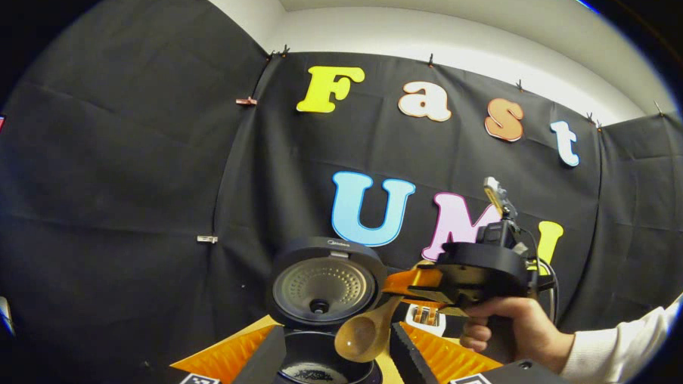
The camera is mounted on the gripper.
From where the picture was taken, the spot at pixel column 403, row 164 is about 98.9 cm away.
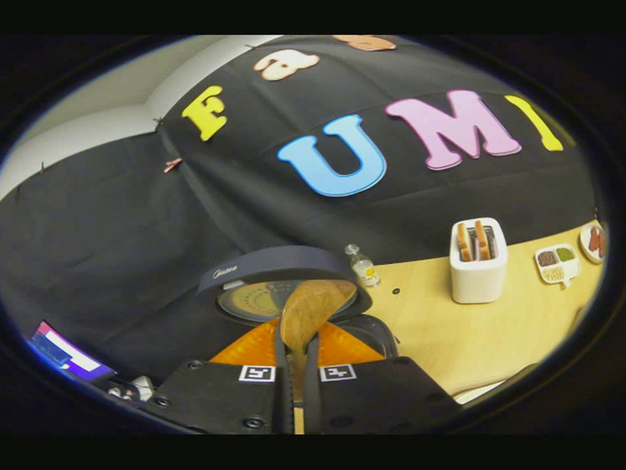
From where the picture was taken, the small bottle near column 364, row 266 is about 60.4 cm away.
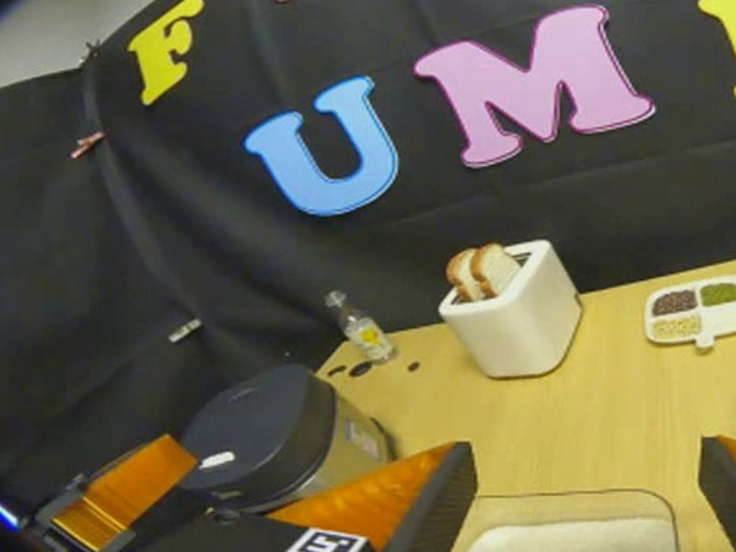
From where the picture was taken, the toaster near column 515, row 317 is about 52.3 cm away.
